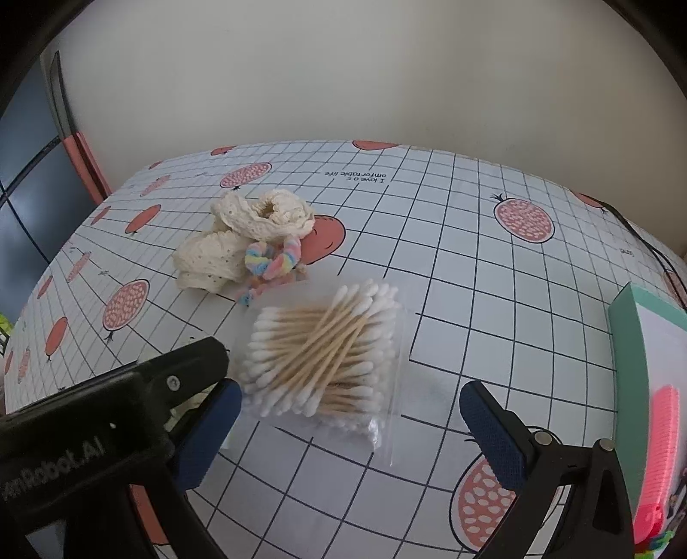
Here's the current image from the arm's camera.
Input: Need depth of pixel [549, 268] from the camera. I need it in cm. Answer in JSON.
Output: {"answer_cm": 15.6}
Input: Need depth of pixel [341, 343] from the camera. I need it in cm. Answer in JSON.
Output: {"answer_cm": 11.3}
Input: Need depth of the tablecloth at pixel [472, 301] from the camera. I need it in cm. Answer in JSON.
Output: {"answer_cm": 14.8}
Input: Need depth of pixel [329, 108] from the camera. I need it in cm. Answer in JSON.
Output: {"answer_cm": 35.5}
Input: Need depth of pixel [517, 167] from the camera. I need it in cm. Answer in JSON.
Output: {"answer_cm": 30.7}
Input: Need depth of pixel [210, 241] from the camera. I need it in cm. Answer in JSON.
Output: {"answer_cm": 15.6}
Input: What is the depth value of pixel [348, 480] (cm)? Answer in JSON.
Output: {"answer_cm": 10.0}
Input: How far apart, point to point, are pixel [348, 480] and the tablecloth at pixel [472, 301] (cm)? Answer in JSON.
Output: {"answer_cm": 12.1}
